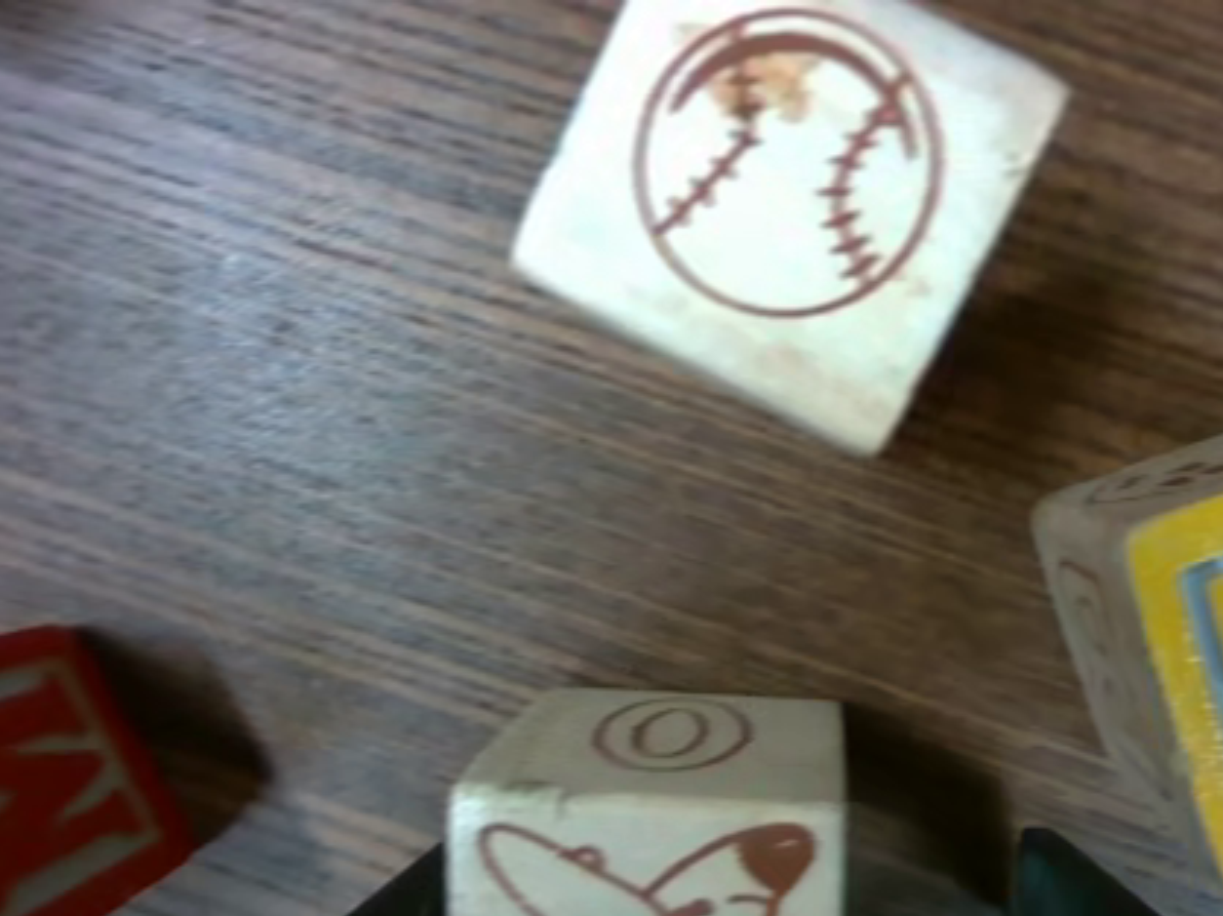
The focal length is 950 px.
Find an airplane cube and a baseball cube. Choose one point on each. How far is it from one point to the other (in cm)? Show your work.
Airplane cube: at (653, 882), depth: about 7.1 cm
Baseball cube: at (794, 177), depth: about 6.5 cm
Gap across the image: about 5.2 cm
Depth gap = 7.1 - 6.5 = 0.6 cm
Straight-line distance = sqrt(gap across the image^2 + depth gap^2) = sqrt(5.2^2 + 0.6^2) = 5.2 cm
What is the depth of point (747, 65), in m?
0.06
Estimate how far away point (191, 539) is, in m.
0.10
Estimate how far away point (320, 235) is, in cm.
9.8
